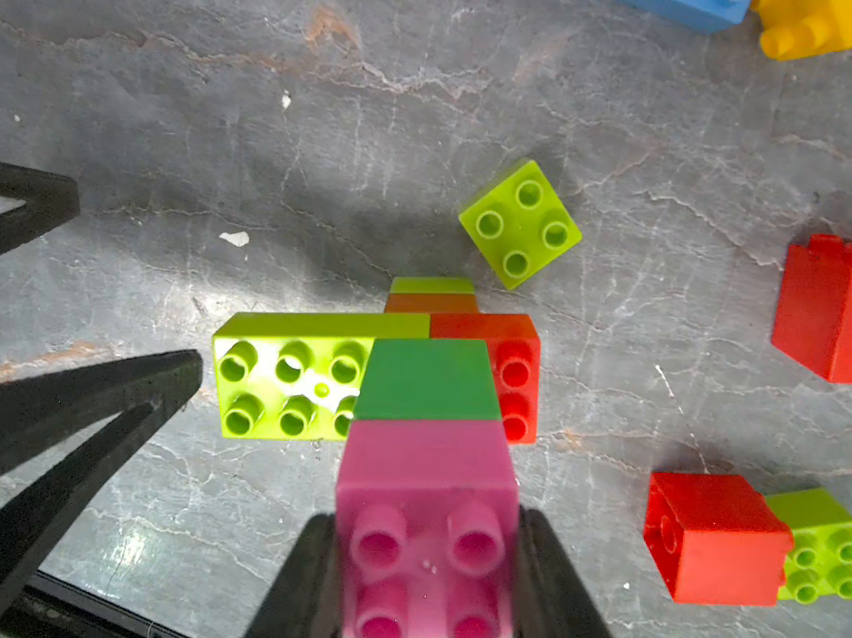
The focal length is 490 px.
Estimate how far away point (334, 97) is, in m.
0.181
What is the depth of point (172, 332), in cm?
20.5
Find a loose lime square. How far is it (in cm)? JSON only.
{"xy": [519, 223], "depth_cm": 16.9}
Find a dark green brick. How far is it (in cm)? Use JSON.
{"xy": [428, 378], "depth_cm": 11.7}
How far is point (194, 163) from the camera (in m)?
0.188
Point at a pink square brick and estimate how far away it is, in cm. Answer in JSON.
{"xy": [424, 473], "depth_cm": 8.6}
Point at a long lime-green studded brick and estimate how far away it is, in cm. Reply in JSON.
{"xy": [290, 386], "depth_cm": 14.2}
